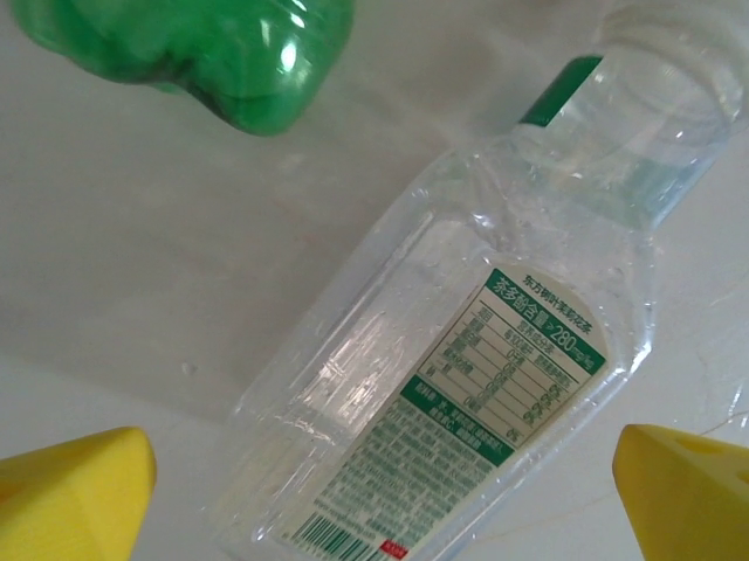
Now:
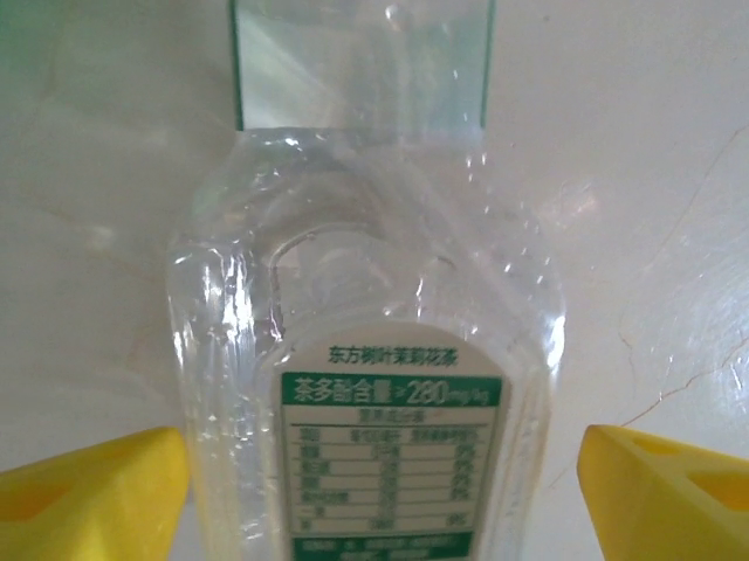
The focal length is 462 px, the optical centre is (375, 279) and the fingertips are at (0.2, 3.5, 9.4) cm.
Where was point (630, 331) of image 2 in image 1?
[707, 350]
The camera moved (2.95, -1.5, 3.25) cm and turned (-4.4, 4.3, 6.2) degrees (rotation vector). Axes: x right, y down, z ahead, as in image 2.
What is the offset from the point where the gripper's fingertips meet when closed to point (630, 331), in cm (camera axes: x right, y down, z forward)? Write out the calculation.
Same point in image 1: (707, 350)
Lens distortion: small
With the camera's turn undone = (707, 350) rotated by (4.4, -4.3, -6.2) degrees = (659, 279)
Shift in y = 279 - 331 = -52 px
Pixels from centre = 279 - 279 = 0 px
Depth = (focal length · move down - pixels from centre · move ahead) / shift = (462 · (-1.5) - 0 · 3.25) / (-52) = (-693 - 0) / (-52) = -693 / (-52) = 13.3 cm
Right of the camera = (x - centre x) · depth / focal length = (630 - 375) · 13.3 / 462 = 7.3 cm
Down from the camera = (y - centre y) · depth / focal length = (331 - 279) · 13.3 / 462 = 1.5 cm
From the fingertips = (right, down, depth) - fingertips = (7.3, 1.5, 13.3) - (0.2, 3.5, 9.4) = (7.1, -2.0, 3.9) cm
Would closing now pinch that exact spot? no
